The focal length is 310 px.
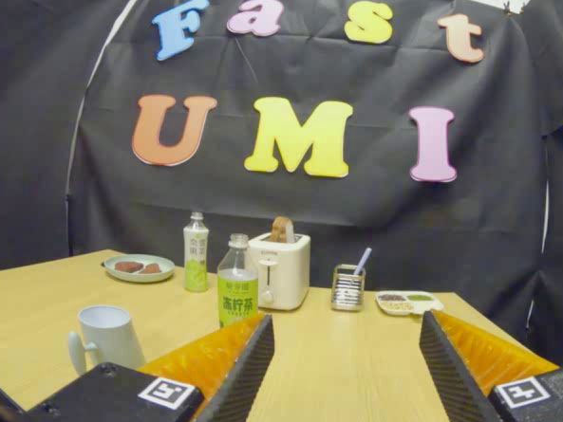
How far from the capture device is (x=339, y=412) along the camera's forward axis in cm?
29.1

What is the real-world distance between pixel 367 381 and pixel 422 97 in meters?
0.97

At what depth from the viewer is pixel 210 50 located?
1.00m

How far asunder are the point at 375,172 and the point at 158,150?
752 millimetres

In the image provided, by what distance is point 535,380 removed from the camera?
53 mm

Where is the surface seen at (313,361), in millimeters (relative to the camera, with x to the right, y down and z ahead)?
(37, 278, 434)

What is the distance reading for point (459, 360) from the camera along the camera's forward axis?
0.288ft

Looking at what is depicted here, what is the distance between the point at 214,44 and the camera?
1.00 metres

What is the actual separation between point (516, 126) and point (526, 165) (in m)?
0.17

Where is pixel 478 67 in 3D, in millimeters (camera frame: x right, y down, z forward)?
(699, -615, 833)

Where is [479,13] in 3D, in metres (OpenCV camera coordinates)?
(0.789, -0.987, 0.826)

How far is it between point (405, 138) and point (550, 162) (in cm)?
56.1

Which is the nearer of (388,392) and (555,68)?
(388,392)

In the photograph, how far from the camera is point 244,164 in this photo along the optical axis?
3.184ft

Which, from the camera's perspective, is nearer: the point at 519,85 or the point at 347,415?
the point at 347,415

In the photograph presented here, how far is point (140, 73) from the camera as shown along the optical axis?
1035 mm

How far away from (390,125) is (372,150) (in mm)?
116

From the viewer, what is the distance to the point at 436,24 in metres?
0.87

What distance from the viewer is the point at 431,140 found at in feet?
2.88

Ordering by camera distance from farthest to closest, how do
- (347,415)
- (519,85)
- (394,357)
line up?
(519,85) → (394,357) → (347,415)

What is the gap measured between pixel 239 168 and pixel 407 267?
64.7 centimetres

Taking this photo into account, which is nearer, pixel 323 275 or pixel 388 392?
pixel 388 392

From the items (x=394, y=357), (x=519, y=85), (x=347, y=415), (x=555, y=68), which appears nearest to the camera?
(x=347, y=415)
